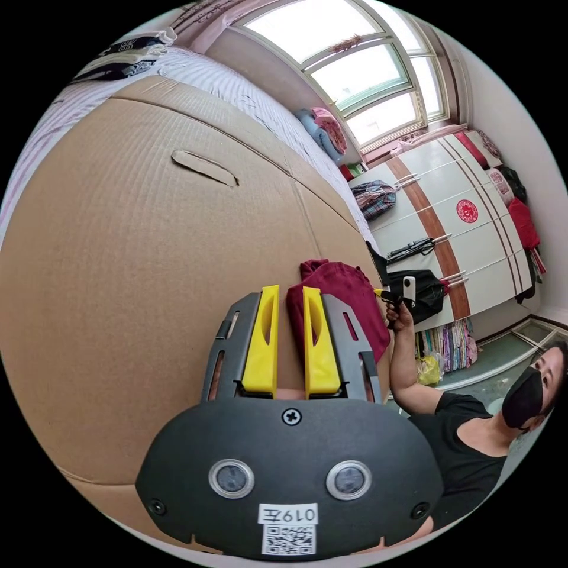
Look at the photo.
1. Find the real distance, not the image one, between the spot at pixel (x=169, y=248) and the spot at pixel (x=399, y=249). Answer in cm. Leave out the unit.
421.6
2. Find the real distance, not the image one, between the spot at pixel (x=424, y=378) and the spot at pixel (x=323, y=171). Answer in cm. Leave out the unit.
427.5
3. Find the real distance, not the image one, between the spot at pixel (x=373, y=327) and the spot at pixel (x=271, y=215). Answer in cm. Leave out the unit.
70.7
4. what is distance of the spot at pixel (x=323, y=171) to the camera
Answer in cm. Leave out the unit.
163.9
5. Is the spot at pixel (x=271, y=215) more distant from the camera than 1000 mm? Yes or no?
no
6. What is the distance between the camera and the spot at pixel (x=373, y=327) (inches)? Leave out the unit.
30.5
